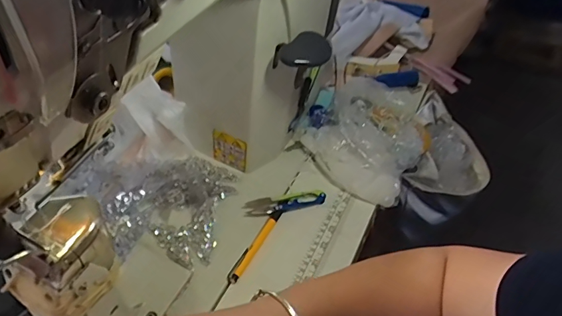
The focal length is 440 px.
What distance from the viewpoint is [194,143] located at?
605 mm

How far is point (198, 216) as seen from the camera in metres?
0.524

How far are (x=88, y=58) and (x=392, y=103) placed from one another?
0.479 meters

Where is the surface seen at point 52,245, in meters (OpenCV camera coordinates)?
(-0.161, 0.061, 0.308)

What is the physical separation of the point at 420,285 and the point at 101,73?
0.291 meters

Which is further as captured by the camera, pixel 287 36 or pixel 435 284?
pixel 287 36

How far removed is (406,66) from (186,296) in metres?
0.537

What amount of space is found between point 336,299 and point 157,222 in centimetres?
26.9

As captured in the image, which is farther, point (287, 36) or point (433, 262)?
point (287, 36)

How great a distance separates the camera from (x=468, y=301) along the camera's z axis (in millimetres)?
354

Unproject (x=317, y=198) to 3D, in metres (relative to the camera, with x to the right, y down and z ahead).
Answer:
(0.047, 0.052, 0.565)

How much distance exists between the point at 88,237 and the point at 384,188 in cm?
36.9

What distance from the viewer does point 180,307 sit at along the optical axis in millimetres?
465

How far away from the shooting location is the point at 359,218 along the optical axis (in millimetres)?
557

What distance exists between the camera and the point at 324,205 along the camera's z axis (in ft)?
1.846

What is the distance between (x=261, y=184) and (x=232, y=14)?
0.244m

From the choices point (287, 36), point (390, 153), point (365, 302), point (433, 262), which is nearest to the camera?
point (365, 302)

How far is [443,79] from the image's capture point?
2.551 feet

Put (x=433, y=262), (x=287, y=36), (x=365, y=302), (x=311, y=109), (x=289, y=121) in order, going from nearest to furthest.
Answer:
1. (x=365, y=302)
2. (x=433, y=262)
3. (x=287, y=36)
4. (x=289, y=121)
5. (x=311, y=109)

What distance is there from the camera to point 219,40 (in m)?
0.461

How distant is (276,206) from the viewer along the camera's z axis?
55.3cm

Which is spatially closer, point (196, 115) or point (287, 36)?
point (287, 36)

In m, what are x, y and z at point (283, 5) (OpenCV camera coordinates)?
(0.002, -0.145, 0.416)
